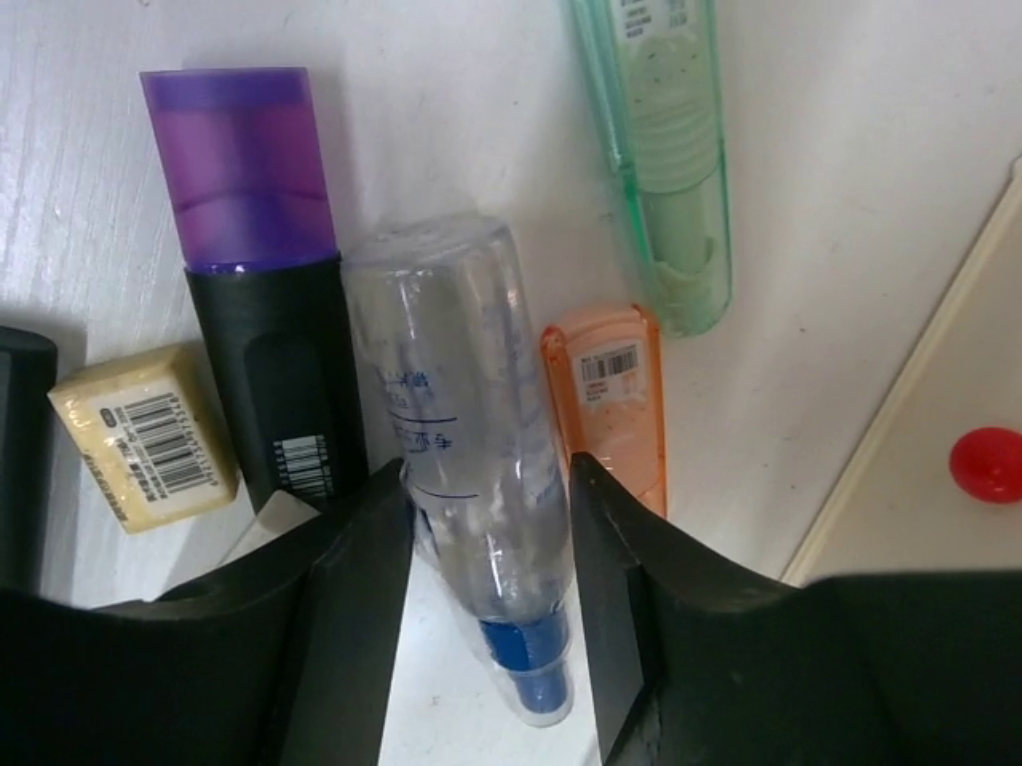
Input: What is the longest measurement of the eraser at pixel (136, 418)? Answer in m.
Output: 0.033
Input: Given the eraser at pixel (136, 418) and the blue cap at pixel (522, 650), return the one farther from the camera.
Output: blue cap
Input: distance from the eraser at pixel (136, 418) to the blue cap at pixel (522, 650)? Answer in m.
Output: 0.097
